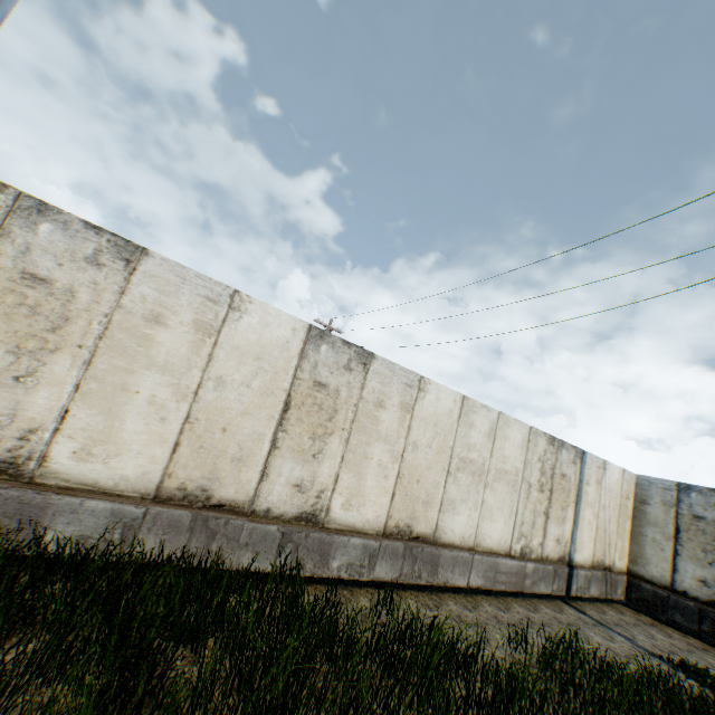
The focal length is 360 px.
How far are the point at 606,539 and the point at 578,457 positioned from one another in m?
2.78

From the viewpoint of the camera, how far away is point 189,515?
4602 mm

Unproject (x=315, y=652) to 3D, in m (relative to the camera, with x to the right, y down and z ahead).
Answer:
(-0.40, 2.80, 3.39)

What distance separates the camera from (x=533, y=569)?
829 cm

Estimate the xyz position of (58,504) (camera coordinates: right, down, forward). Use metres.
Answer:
(-3.29, 1.62, 3.93)

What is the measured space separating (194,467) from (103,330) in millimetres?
2032

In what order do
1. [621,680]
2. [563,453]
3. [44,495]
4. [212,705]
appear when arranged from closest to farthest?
1. [212,705]
2. [44,495]
3. [621,680]
4. [563,453]

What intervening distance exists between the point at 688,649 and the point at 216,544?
10.6 metres

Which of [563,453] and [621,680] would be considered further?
[563,453]

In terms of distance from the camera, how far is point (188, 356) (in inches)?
186

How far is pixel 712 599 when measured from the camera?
29.9ft

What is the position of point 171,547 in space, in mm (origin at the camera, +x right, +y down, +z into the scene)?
(-2329, 2385, 4477)

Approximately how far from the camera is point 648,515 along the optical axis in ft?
35.2

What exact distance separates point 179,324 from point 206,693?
148 inches

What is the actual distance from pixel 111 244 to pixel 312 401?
11.0 feet

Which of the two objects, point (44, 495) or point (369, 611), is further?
point (369, 611)

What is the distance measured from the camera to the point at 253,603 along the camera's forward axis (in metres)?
3.36

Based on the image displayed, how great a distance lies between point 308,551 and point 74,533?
2.98 metres

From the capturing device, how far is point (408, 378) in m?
6.68

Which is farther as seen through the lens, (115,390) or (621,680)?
(621,680)

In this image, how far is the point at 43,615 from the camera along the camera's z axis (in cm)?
321

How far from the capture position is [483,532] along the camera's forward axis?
7527 millimetres

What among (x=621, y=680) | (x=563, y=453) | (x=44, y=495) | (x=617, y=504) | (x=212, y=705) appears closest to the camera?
(x=212, y=705)
